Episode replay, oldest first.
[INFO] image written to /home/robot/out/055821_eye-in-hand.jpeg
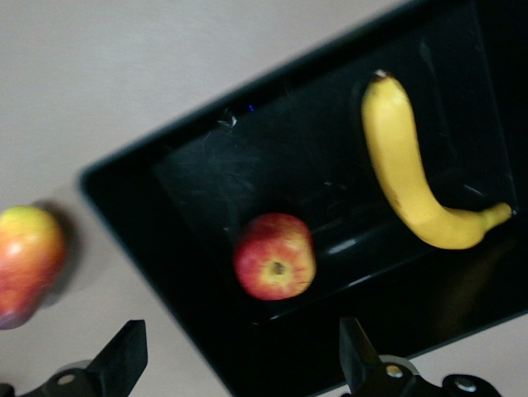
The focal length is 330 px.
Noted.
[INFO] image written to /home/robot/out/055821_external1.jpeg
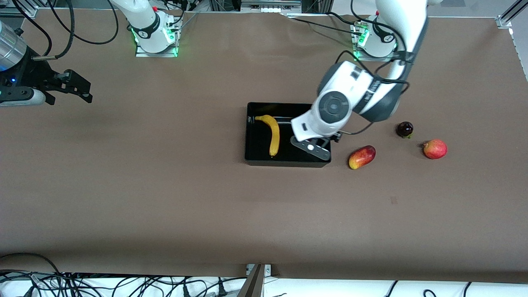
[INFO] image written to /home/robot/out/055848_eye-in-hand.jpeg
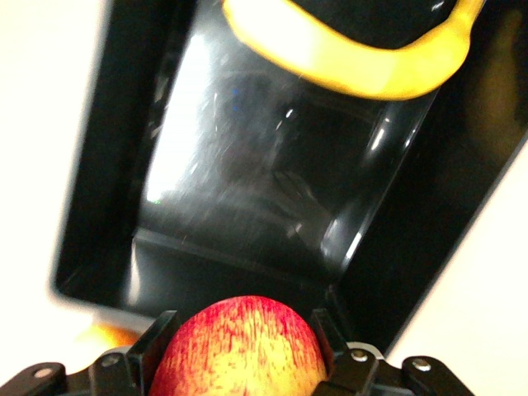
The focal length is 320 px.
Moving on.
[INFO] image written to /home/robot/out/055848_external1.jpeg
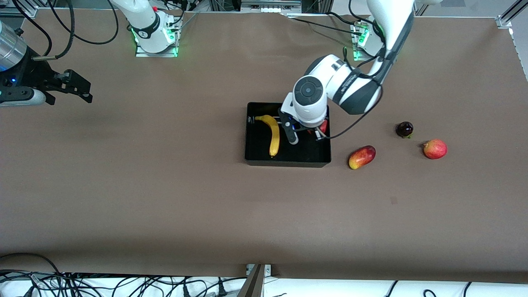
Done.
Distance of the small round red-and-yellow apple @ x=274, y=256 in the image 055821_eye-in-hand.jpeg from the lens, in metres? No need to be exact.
0.26m.
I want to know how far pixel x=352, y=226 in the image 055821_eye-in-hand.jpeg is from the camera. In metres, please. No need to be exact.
0.33m.
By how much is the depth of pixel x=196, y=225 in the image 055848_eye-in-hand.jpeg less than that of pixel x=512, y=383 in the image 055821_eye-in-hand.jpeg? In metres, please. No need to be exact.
0.11m.
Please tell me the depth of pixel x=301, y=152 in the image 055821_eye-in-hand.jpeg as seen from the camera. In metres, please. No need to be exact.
0.30m.
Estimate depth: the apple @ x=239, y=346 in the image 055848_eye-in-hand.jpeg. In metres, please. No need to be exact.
0.11m.
